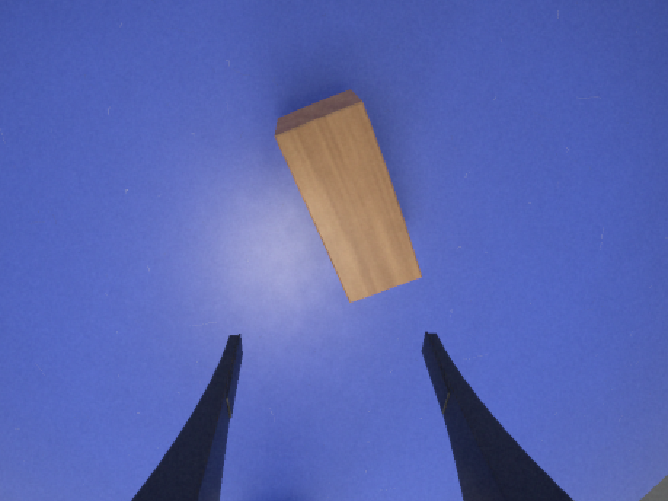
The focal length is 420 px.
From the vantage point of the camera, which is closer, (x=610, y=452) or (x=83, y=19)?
(x=83, y=19)

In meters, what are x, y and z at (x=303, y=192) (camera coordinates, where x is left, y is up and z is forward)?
(0.012, 0.022, 0.159)

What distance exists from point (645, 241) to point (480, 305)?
12.8 cm

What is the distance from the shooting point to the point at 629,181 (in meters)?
0.206

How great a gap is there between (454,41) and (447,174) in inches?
2.49

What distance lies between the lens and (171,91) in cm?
16.5

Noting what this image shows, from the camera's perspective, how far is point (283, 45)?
0.161 meters

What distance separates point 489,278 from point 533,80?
11.1cm

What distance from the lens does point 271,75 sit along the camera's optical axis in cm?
16.7

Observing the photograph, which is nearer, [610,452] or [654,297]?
[654,297]

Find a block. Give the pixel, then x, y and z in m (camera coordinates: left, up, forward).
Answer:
(348,194), at (-0.006, 0.022, 0.161)

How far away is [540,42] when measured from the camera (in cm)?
16.7

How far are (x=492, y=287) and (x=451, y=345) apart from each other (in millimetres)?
47

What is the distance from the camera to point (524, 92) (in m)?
0.178

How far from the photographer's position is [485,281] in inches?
9.08

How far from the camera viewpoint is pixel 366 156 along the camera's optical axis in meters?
0.154

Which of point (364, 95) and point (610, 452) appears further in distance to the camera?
point (610, 452)

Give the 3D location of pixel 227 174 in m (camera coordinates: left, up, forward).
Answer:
(0.049, 0.035, 0.187)
